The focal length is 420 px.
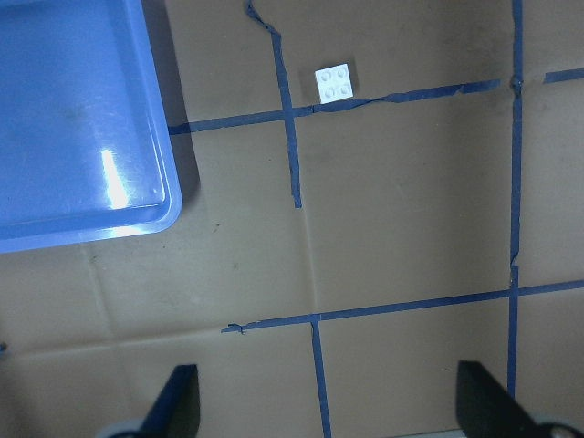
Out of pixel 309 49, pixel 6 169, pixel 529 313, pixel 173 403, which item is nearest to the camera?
pixel 173 403

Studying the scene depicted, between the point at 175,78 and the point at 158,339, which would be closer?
the point at 175,78

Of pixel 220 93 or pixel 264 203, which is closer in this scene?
pixel 220 93

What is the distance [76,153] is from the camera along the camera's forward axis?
0.453 m

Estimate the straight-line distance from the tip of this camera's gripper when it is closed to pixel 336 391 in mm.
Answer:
419

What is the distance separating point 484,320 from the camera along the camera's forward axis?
1.694 feet

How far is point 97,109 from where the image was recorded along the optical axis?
441mm

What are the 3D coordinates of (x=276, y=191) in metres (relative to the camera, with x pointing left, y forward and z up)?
(0.019, 0.469, 0.031)

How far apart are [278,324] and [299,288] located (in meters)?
0.054

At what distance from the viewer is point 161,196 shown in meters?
0.467

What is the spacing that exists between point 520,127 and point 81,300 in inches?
21.01

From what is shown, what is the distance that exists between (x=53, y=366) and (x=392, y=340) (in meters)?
0.425

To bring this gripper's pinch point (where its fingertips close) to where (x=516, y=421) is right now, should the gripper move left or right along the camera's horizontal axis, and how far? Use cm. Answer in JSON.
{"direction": "right", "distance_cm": 4.6}

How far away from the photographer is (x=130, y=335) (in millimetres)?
518

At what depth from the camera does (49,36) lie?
421 millimetres

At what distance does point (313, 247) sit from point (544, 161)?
0.269 metres

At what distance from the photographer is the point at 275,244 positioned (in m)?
0.486

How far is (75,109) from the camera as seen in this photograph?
441 mm

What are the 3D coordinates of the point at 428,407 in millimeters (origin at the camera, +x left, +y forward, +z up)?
(-175, 552, -245)

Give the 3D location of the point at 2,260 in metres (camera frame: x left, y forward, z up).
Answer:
(0.338, 0.489, -0.048)

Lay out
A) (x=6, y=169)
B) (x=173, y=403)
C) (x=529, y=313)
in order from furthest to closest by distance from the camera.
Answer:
(x=529, y=313) → (x=6, y=169) → (x=173, y=403)

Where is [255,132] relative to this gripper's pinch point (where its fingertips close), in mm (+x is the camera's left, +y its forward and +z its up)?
(52, 291, 149)

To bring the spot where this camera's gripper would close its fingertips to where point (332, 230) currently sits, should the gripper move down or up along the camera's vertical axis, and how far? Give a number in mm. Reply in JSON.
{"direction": "up", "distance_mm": 45}

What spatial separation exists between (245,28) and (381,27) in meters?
0.135

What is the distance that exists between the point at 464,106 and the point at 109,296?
17.84 inches

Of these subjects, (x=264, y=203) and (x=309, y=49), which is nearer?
(x=309, y=49)

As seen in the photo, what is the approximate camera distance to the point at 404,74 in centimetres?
43.5
